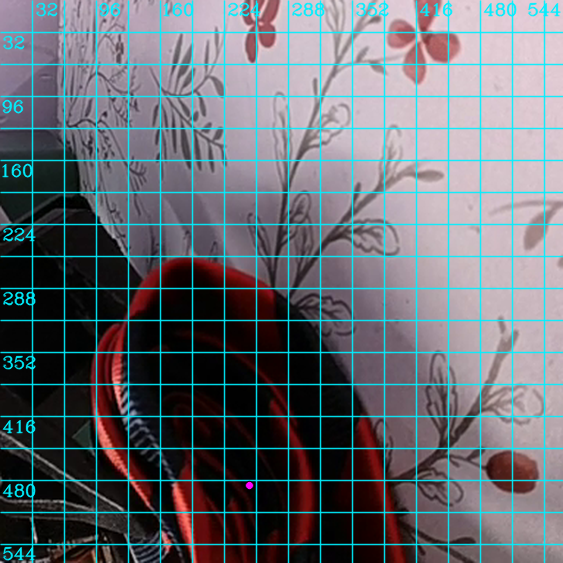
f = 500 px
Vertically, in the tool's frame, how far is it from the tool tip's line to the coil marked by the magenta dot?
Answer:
Up by 2.3 cm
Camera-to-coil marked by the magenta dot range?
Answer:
8.0 cm
